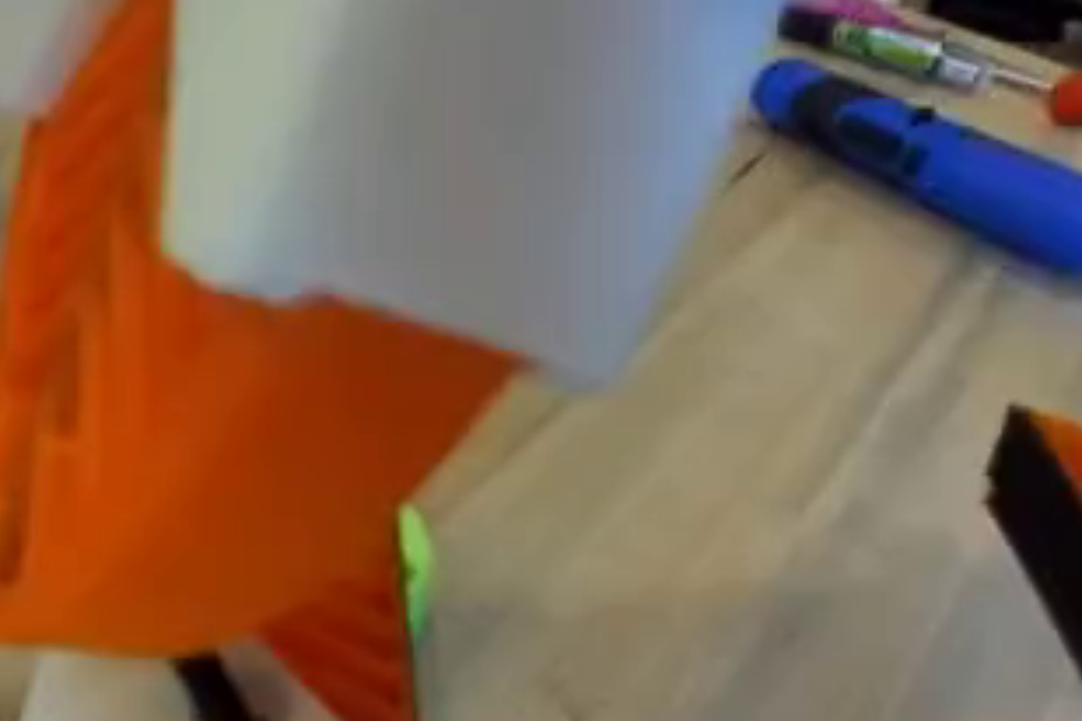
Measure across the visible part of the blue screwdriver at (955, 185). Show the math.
Physical span ≈ 4.2 cm
Edge pixels: (943, 215), (978, 135)
Span in pixels = √((978 - 943)² + (215 - 135)²) = 87 px
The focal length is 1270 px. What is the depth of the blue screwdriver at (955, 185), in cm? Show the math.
Depth = focal length × physical span / span in pixels = 1270 × 4.2 / 87 = 61.3 cm
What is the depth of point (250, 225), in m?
0.090
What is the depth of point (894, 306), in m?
0.570
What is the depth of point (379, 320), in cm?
10.0
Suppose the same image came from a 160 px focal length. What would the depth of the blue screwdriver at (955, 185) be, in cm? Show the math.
Depth = focal length × physical span / span in pixels = 160 × 4.2 / 87 = 7.7 cm
